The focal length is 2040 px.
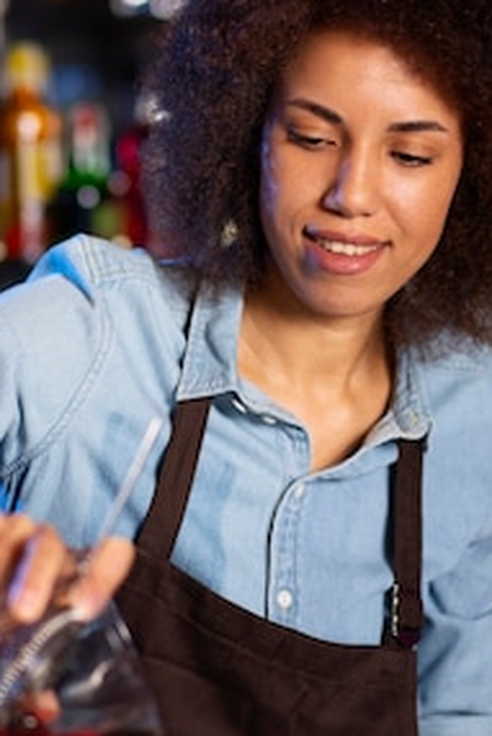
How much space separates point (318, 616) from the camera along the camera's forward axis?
164 centimetres

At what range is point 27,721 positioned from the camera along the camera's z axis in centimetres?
100

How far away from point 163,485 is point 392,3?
1.37ft

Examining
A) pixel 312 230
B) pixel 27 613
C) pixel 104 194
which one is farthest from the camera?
pixel 104 194

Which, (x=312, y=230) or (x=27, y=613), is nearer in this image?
(x=27, y=613)

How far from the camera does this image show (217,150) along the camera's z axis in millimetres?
1719

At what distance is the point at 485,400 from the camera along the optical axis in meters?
1.74

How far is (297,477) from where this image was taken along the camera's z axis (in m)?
1.64

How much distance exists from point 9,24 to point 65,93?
0.59 feet

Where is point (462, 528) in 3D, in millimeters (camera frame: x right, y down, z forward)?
(180, 134, 1700)

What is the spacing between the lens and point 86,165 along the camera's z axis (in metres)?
3.71

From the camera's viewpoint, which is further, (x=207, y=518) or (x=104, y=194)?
(x=104, y=194)

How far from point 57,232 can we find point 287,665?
207 centimetres

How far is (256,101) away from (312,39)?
9 cm

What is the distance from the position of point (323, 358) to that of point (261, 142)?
19 cm

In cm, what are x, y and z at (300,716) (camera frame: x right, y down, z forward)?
(4, 27, 158)

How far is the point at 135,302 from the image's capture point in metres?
1.65

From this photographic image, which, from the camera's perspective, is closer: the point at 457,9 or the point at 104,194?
the point at 457,9

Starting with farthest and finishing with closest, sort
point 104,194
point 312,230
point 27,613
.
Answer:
1. point 104,194
2. point 312,230
3. point 27,613

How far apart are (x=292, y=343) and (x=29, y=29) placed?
95.8 inches

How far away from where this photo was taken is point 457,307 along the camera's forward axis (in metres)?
1.76

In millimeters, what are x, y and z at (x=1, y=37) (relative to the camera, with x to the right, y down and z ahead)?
(-463, -627, 3855)

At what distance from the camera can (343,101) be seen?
5.17 feet
